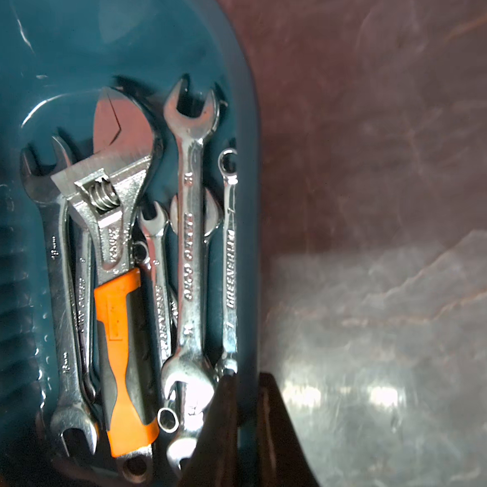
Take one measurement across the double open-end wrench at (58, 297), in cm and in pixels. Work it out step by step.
True size ≈ 13.2 cm
Opposite edges: (45, 176), (72, 428)
Apparent size = √((72 - 45)² + (428 - 176)²) = 253 px
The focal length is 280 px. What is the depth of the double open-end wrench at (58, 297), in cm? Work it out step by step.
Depth = focal length · true size / apparent size = 280 · 13.2 / 253 = 14.6 cm
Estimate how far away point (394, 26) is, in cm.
11.7
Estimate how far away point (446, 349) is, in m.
0.13
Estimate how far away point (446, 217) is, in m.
0.12
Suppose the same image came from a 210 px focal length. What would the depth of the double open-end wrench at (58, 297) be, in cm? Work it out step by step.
Depth = focal length · true size / apparent size = 210 · 13.2 / 253 = 11.0 cm
